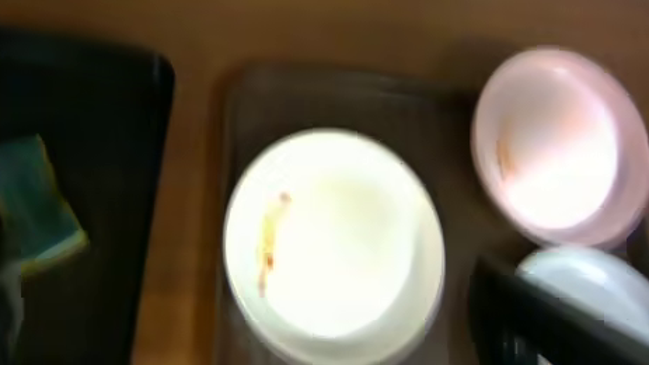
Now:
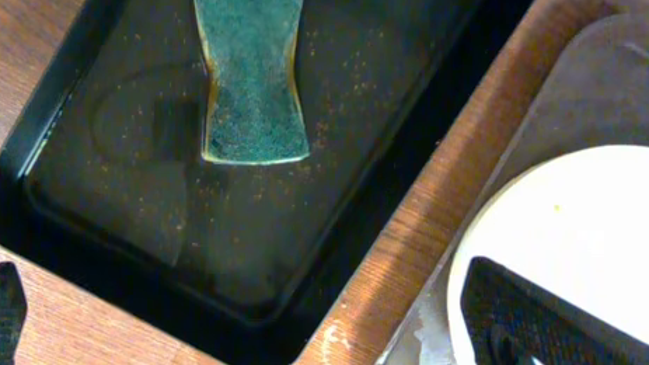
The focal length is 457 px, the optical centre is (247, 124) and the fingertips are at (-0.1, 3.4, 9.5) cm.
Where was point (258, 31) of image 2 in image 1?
[15, 170]
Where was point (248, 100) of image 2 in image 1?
[23, 215]
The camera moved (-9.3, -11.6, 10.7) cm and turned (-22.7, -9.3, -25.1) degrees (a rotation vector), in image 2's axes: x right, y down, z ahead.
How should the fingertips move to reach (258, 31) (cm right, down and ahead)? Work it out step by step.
Match in image 1: (15, 170)
Lens distortion: small
Without the rotation = (15, 170) rotated by (22.7, 9.3, 25.1) degrees = (129, -98)
Disparity in x = 129 - 258 = -129 px
Pixels from centre = 129 - 247 = -118 px
Depth = (focal length · move right - pixels from centre · move ahead) / disparity = (457 · (-9.3) - (-118) · 10.7) / (-129) = (-4250.1 - (-1262.6)) / (-129) = -2987.5 / (-129) = 23.2 cm
Right of the camera = (x - centre x) · depth / focal length = (258 - 247) · 23.2 / 457 = 0.6 cm
Down from the camera = (y - centre y) · depth / focal length = (31 - 124) · 23.2 / 457 = -4.7 cm
Offset = (right, down, depth) - fingertips = (0.6, -4.7, 23.2) - (-0.1, 3.4, 9.5) = (0.7, -8.1, 13.7) cm
If I closed now, would that point be between the fingertips? no
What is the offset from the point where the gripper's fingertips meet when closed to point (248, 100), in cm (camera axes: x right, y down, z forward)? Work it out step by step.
Match in image 1: (23, 215)
Lens distortion: small
Without the rotation = (23, 215) rotated by (22.7, 9.3, 25.1) degrees = (123, -49)
Disparity in y = -49 - 100 = -149 px
Pixels from centre = -49 - 124 = -173 px
Depth = (focal length · move down - pixels from centre · move ahead) / disparity = (457 · (-11.6) - (-173) · 10.7) / (-149) = (-5301.2 - (-1851.1)) / (-149) = -3450.1 / (-149) = 23.2 cm
Right of the camera = (x - centre x) · depth / focal length = (248 - 247) · 23.2 / 457 = 0.1 cm
Down from the camera = (y - centre y) · depth / focal length = (100 - 124) · 23.2 / 457 = -1.2 cm
Offset = (right, down, depth) - fingertips = (0.1, -1.2, 23.2) - (-0.1, 3.4, 9.5) = (0.2, -4.6, 13.7) cm
If I closed now, would that point be between the fingertips? no
